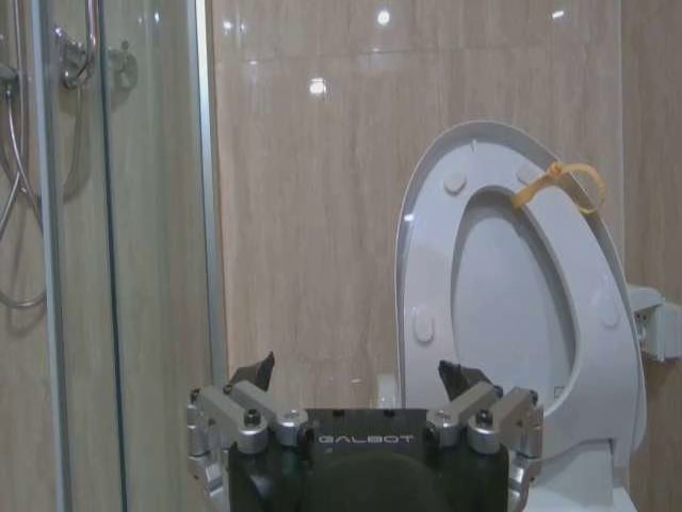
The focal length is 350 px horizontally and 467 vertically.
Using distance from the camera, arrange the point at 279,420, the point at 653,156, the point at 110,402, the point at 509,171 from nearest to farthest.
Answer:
1. the point at 279,420
2. the point at 110,402
3. the point at 509,171
4. the point at 653,156

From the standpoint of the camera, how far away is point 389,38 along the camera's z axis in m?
0.902

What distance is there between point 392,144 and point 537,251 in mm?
418

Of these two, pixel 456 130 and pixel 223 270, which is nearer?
pixel 456 130

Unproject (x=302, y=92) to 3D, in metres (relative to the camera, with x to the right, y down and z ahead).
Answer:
(-0.109, -0.333, 0.908)

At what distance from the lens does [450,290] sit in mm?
577

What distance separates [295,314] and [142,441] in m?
0.397

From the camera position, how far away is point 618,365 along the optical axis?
0.536m

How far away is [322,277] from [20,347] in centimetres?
79.6

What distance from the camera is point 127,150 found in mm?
585

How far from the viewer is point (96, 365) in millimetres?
509

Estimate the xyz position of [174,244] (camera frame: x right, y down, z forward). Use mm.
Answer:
(-368, -28, 754)

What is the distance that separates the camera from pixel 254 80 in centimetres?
91.8

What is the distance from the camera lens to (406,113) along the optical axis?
2.948 feet

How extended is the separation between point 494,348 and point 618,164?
0.618m

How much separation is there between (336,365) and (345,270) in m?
0.187

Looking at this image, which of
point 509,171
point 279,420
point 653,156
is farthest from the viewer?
point 653,156

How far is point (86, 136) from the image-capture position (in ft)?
1.595

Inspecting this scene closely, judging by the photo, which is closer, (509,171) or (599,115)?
(509,171)

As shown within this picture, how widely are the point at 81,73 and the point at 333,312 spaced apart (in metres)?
0.619

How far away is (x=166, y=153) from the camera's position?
2.399 feet

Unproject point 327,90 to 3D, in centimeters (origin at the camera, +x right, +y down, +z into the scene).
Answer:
(-4.2, -33.6, 90.5)

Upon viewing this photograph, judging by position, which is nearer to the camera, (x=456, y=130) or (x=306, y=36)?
(x=456, y=130)
